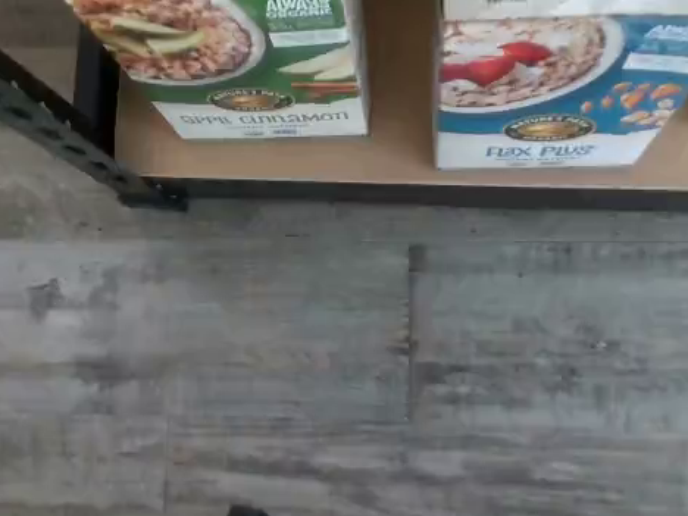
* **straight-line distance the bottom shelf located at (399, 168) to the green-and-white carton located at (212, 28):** 197 millimetres.
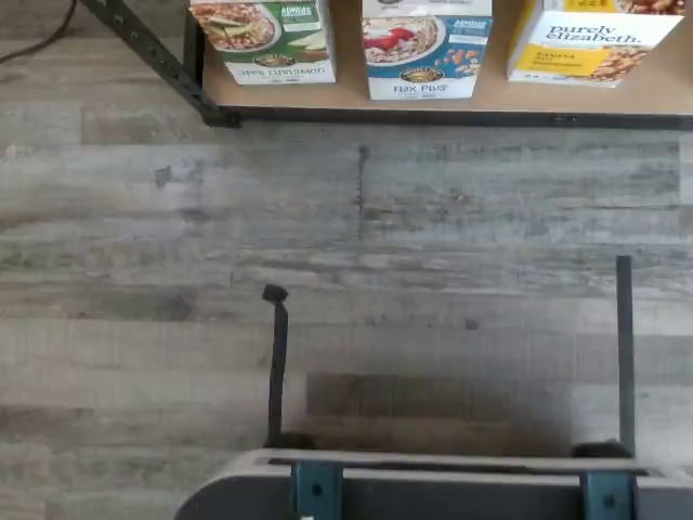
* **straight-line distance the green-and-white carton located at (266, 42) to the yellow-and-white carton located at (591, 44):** 342 millimetres.
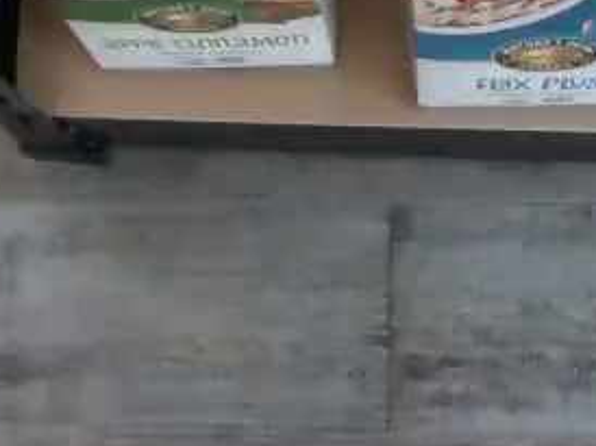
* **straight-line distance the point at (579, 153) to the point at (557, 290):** 79 millimetres.
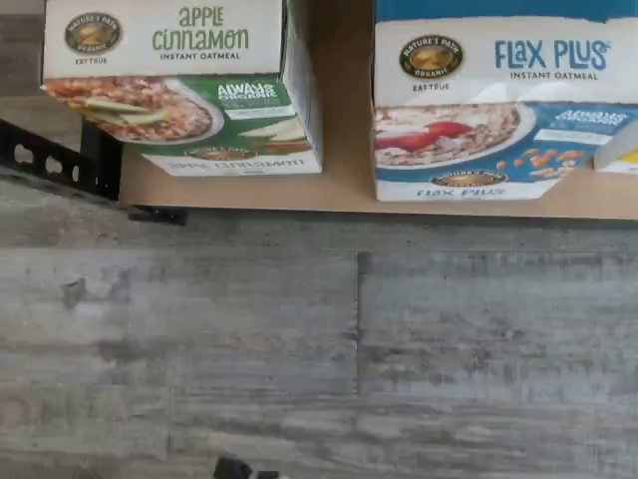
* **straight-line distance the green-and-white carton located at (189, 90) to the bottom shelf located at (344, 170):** 206 millimetres.
